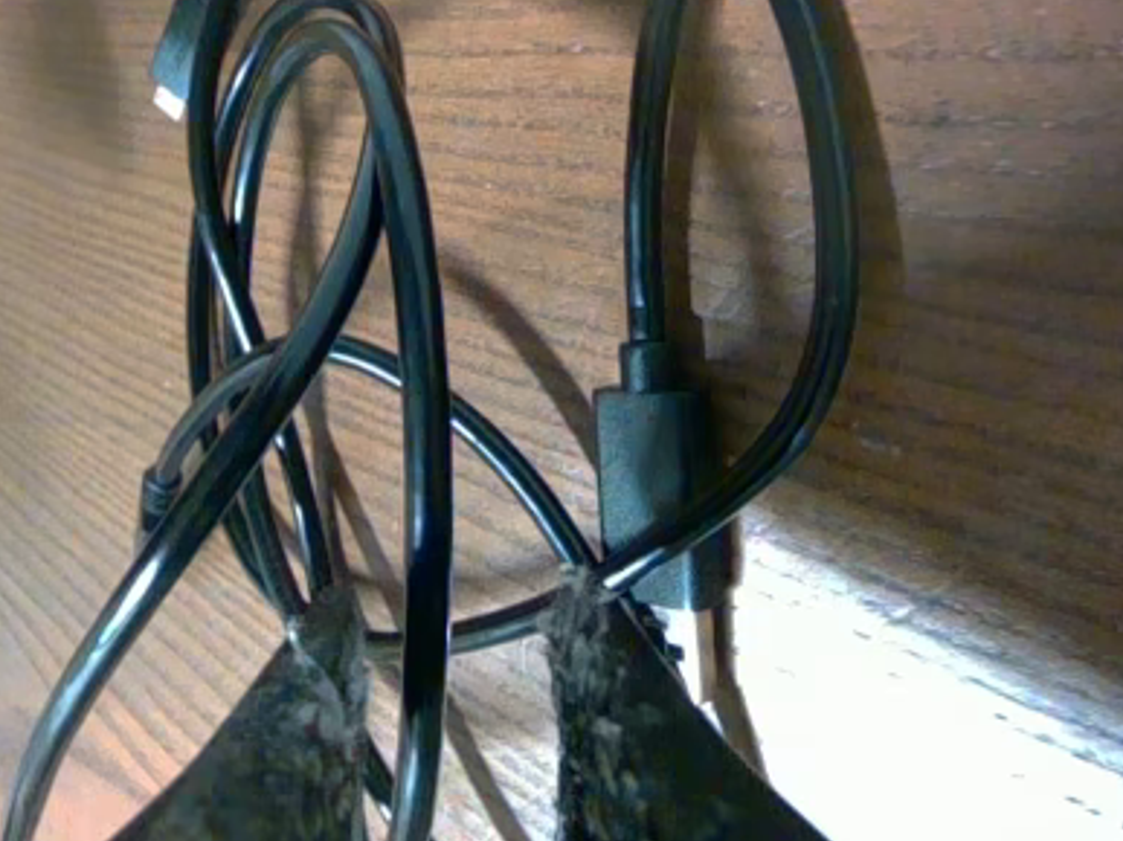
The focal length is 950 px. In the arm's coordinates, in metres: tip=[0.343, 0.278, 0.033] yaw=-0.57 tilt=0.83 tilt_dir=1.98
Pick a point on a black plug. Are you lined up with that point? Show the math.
Black plug: at (648, 404)
Spot straight below the gripper: (433, 683)
Gap right in the image ≈ 0.007 m
Gap up in the image ≈ 0.027 m
Image right, in the arm's axes = (cos(yaw), sin(yaw)) = (cos(-0.57), sin(-0.57)) = (0.842, -0.540)
Image up, in the arm's axes = (-sin(yaw), cos(yaw)) = (0.540, 0.842)
Move = gap right × image right + gap up × image up = 0.007 × (0.842, -0.540) + 0.027 × (0.540, 0.842) = (0.020, 0.019) m
New position = tip + move = (0.343, 0.278) + (0.020, 0.019) = (0.363, 0.297) m
Distance to move = √(0.020² + 0.019²) = 0.028 m
Lined up (within 0.02 m)? 0.028 ≥ 0.02, so no
